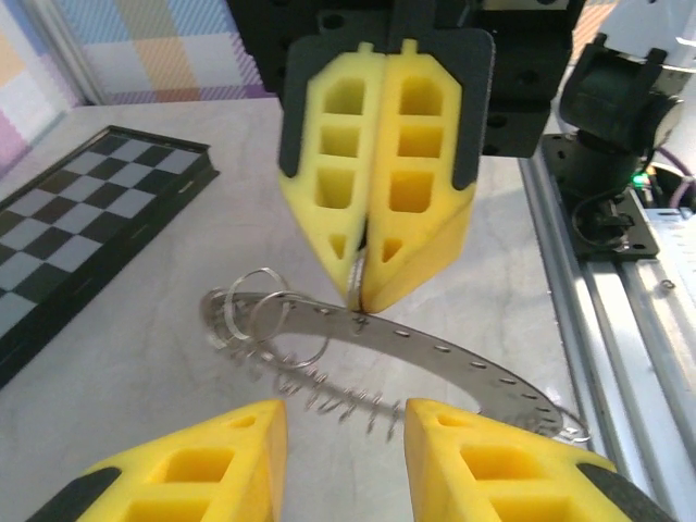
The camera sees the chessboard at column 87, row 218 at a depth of 46 cm.
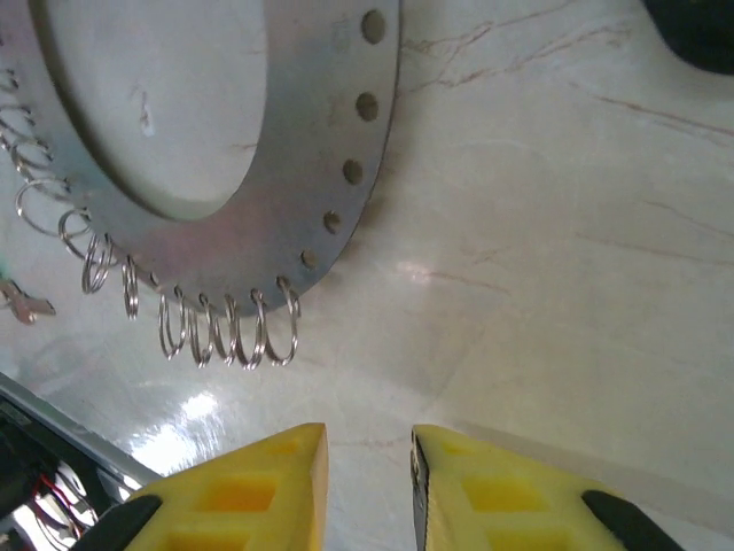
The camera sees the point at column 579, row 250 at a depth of 7 cm.
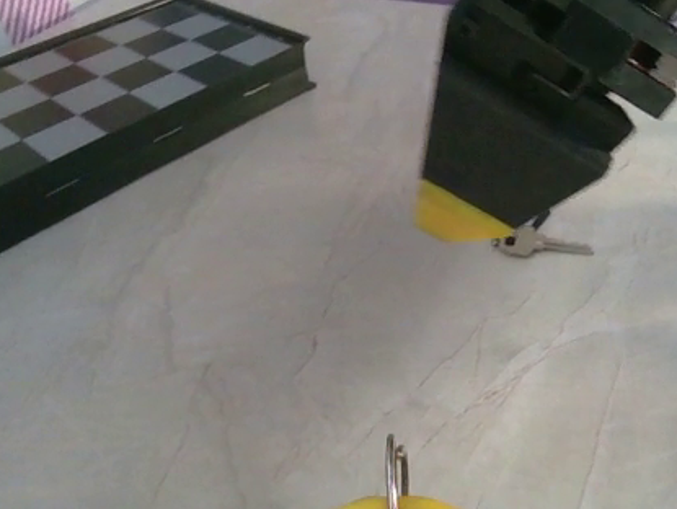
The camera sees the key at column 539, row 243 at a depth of 36 cm.
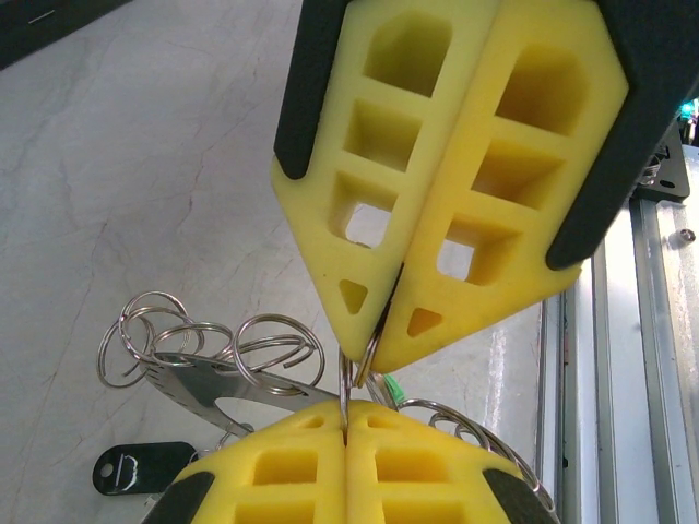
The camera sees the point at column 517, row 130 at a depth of 6 cm.
